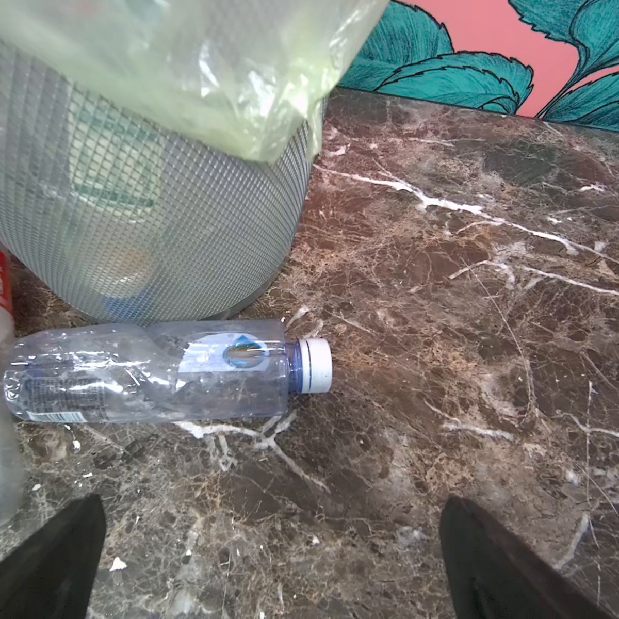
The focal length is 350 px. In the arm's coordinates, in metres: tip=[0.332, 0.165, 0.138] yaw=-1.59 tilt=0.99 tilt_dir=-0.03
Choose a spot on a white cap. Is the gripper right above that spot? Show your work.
White cap: pixel (314, 365)
Spot straight below the gripper: (260, 527)
Offset right in the picture ~ 0.031 m
Offset up in the picture ~ 0.077 m
Picture right, in the arm's axes = (cos(yaw), sin(yaw)) = (cos(-1.59), sin(-1.59)) = (-0.019, -1.000)
Picture up, in the arm's axes = (-sin(yaw), cos(yaw)) = (1.000, -0.019)
Move = offset right * picture right + offset up * picture up = 0.031 * (-0.019, -1.000) + 0.077 * (1.000, -0.019) = (0.076, -0.032) m
New position = tip + move = (0.332, 0.165) + (0.076, -0.032) = (0.408, 0.133) m
Distance to move = sqrt(0.076**2 + (-0.032)**2) = 0.082 m
Lined up (within 0.02 m)? 0.082 >= 0.02, so no
